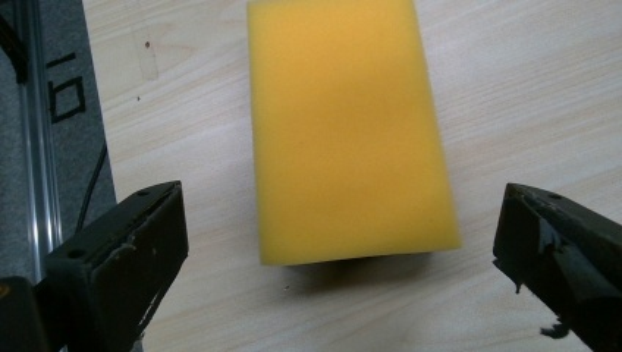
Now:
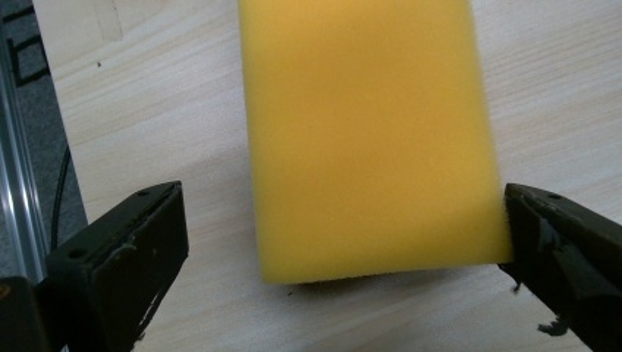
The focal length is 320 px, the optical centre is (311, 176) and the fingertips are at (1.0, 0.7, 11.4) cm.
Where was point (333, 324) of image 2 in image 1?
[324, 315]
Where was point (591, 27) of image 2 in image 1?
[536, 66]
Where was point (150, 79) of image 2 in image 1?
[178, 110]
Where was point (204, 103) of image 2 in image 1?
[220, 128]
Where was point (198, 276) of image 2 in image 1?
[209, 271]
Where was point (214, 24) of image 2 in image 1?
[231, 66]
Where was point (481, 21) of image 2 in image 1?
[446, 62]
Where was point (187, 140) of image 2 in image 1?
[205, 158]
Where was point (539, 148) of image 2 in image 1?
[497, 164]
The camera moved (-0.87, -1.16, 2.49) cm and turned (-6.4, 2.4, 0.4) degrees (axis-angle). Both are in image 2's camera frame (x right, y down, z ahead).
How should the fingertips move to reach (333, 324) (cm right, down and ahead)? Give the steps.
Match in image 1: (324, 315)
Lens distortion: small
Without the rotation = (324, 315) rotated by (6.4, -2.4, -0.4) degrees = (311, 274)
Parallax in y = 274 - 324 = -50 px
Pixels from centre = 274 - 176 = 98 px
Depth = (focal length * move down - pixels from centre * move ahead) / parallax = (320 * (-1.16) - 98 * 2.49) / (-50) = (-371.2 - 244.02) / (-50) = -615.22 / (-50) = 12.3 cm
Right of the camera = (x - centre x) * depth / focal length = (333 - 311) * 12.3 / 320 = 0.8 cm
Down from the camera = (y - centre y) * depth / focal length = (324 - 176) * 12.3 / 320 = 5.7 cm
From the fingertips = (right, down, depth) - fingertips = (0.8, 5.7, 12.3) - (1.0, 0.7, 11.4) = (-0.2, 5.0, 0.9) cm
Between the fingers? no
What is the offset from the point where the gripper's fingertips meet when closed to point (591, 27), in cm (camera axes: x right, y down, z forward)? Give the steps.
Match in image 1: (536, 66)
Lens distortion: small
Without the rotation = (536, 66) rotated by (6.4, -2.4, -0.4) degrees = (525, 27)
Parallax in x = 525 - 591 = -66 px
Pixels from centre = 525 - 311 = 214 px
Depth = (focal length * move right - pixels from centre * move ahead) / parallax = (320 * (-0.87) - 214 * 2.49) / (-66) = (-278.4 - 532.86) / (-66) = -811.26 / (-66) = 12.3 cm
Right of the camera: about 10.9 cm
Down from the camera: about -5.8 cm
From the fingertips = (right, down, depth) - fingertips = (10.9, -5.8, 12.3) - (1.0, 0.7, 11.4) = (9.9, -6.5, 0.9) cm
Between the fingers? no
